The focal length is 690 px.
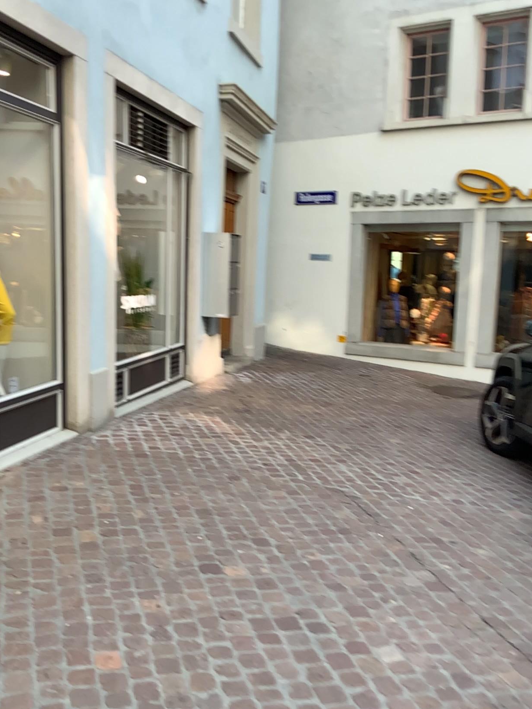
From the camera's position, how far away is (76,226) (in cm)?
481

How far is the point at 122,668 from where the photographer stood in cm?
228

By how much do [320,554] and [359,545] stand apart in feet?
0.94

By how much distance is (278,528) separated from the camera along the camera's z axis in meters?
3.65

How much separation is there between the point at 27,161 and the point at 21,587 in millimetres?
2915

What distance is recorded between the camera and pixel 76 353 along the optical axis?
16.1 feet

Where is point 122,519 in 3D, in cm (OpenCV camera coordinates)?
(-73, 84, 351)

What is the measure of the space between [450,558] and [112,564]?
67.7 inches

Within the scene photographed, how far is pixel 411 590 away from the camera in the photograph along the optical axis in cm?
314

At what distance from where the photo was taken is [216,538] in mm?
3415

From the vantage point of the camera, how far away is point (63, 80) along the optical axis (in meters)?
4.66

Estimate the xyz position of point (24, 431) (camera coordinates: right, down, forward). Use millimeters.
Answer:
(-1551, 494, 4407)

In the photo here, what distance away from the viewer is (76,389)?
4.92 metres

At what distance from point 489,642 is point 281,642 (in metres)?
0.85

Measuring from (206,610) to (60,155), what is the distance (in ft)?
11.0

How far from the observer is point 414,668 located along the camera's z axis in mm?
2509

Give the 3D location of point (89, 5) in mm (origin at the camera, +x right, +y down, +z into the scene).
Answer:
(-1224, -2423, 4727)
